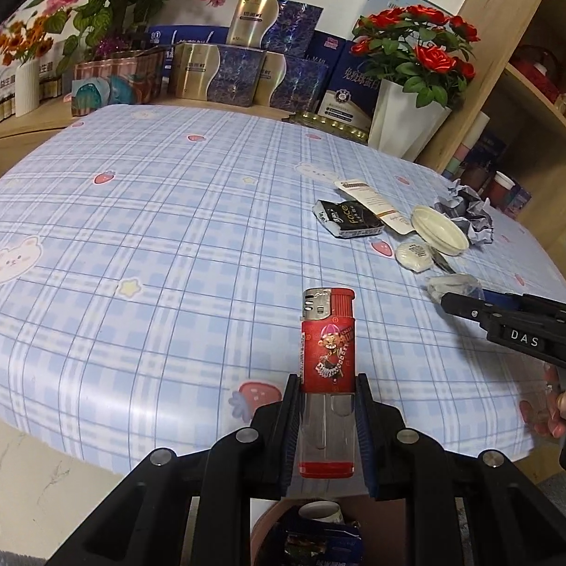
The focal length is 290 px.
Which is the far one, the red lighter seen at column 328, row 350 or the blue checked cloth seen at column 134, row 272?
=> blue checked cloth
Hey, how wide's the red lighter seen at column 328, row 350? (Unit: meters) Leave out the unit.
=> 0.022
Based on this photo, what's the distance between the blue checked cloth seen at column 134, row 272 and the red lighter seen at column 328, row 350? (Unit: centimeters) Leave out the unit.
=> 15.7
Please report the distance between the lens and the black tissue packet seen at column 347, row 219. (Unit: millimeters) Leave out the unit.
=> 285
